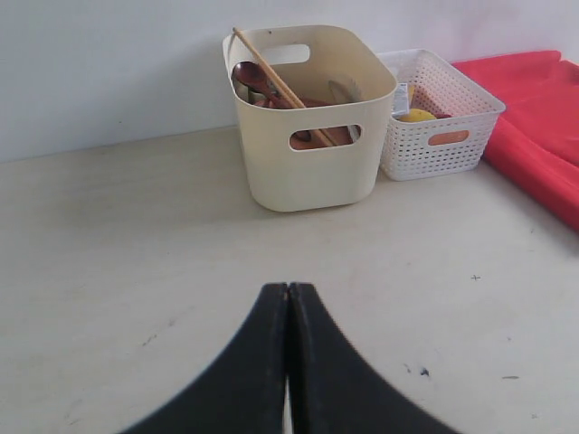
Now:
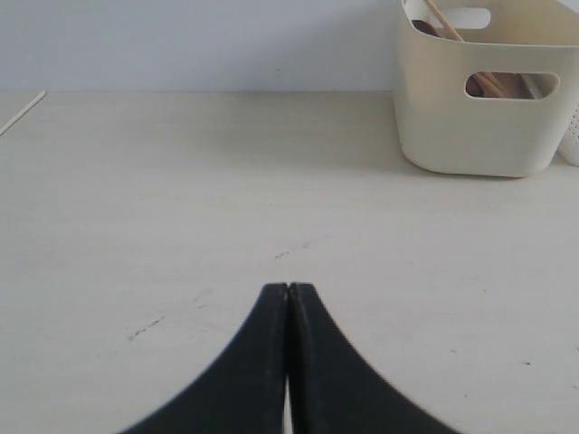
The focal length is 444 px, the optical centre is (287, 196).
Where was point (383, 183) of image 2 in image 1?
[239, 234]
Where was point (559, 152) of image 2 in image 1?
[382, 170]
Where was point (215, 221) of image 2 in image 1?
[76, 318]
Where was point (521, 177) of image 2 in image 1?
[355, 203]
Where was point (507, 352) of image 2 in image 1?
hidden
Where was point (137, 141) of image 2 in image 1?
out of view
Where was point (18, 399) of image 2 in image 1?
out of view
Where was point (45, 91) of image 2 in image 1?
out of view
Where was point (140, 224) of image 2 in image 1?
out of view
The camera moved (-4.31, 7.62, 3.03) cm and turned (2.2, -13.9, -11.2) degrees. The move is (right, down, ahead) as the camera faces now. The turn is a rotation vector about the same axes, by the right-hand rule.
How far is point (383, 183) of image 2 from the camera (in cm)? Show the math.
In image 1: (239, 234)
Lens distortion: small
Without the rotation = (239, 234) rotated by (-2.2, 13.9, 11.2) degrees = (338, 252)
Disparity in y = 252 − 183 = 69 px
Pixels from centre = 252 − 196 = 56 px
Depth = (focal length × move down − pixels from centre × move ahead) / disparity = (444 × 7.62 − 56 × 3.03) / 69 = (3383.28 − 169.68) / 69 = 3213.6 / 69 = 46.6 cm
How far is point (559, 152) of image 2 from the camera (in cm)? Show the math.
In image 1: (382, 170)
Lens distortion: small
Without the rotation = (382, 170) rotated by (-2.2, 13.9, 11.2) degrees = (504, 217)
Disparity in y = 217 − 152 = 65 px
Pixels from centre = 217 − 196 = 21 px
Depth = (focal length × move down − pixels from centre × move ahead) / disparity = (444 × 7.62 − 21 × 3.03) / 65 = (3383.28 − 63.63) / 65 = 3319.65 / 65 = 51.1 cm
